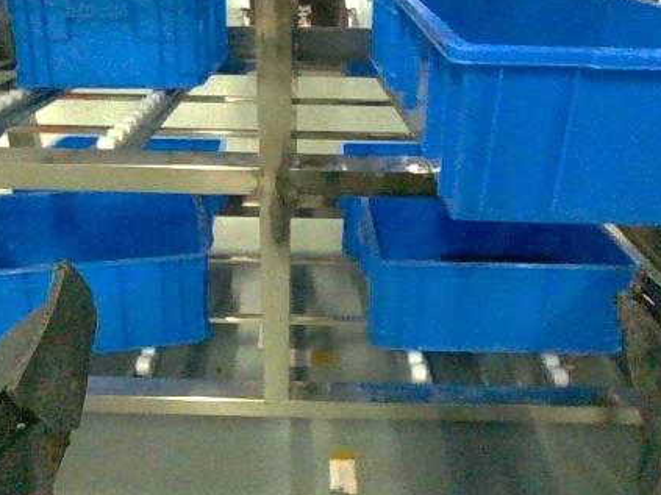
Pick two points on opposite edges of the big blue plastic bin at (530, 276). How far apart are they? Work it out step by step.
Physical size ≈ 41.3 cm
Edge pixels: (368, 274), (630, 278)
Size in the image = √((630 − 368)² + (278 − 274)²) = 262 px
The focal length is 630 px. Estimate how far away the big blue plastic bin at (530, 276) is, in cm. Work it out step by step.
Distance from the camera = focal length × physical size ÷ size in the image = 630 × 41.3 ÷ 262 = 99.3 cm
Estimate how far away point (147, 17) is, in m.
1.006
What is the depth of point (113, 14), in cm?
100.4
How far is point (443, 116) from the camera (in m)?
0.656
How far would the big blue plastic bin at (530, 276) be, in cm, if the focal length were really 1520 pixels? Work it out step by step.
Distance from the camera = focal length × physical size ÷ size in the image = 1520 × 41.3 ÷ 262 = 239.6 cm
